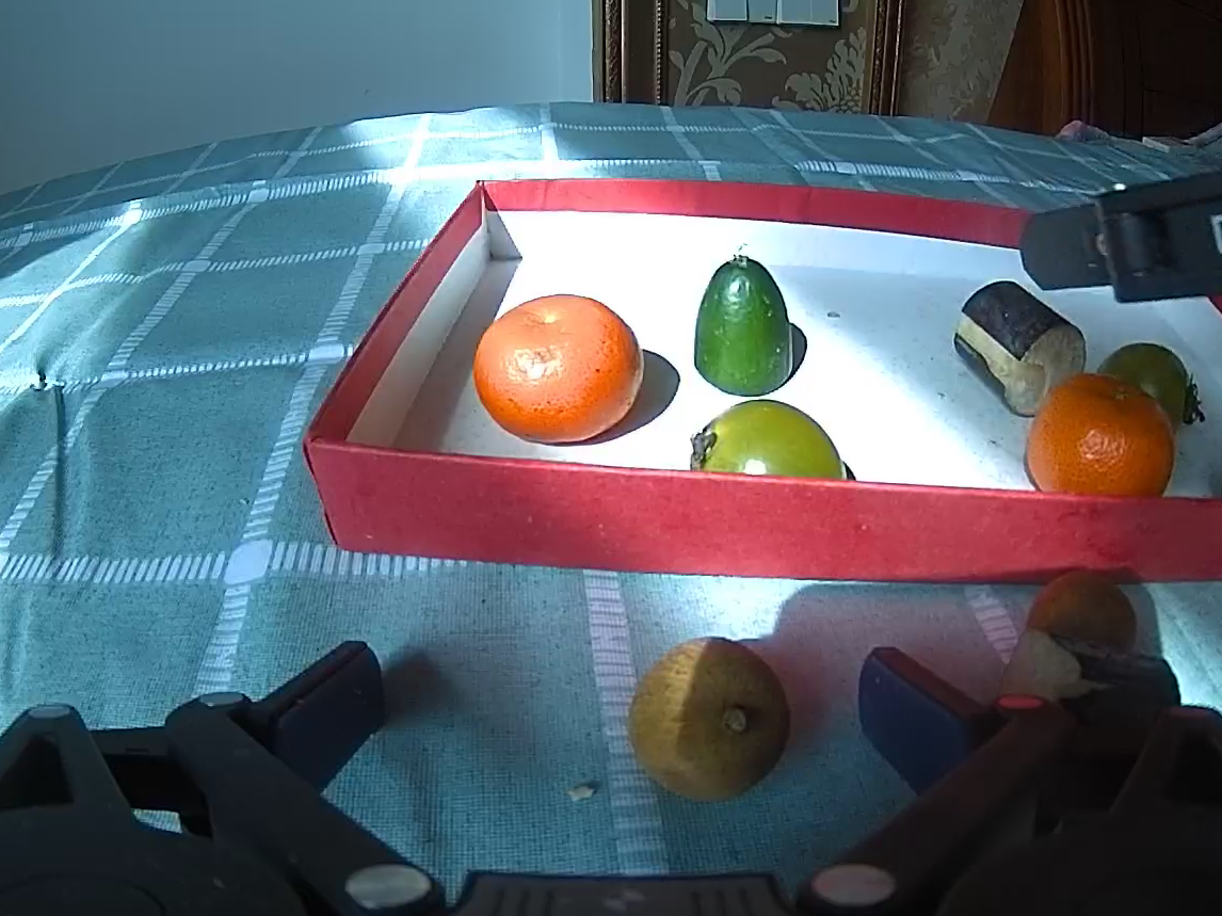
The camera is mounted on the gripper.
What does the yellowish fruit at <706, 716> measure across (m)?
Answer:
Approximately 0.028 meters.
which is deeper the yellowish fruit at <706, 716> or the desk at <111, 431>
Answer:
The desk.
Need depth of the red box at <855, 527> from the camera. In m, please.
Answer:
Approximately 0.165 meters.
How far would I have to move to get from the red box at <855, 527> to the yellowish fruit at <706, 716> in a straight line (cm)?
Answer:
Approximately 5.9 centimeters.
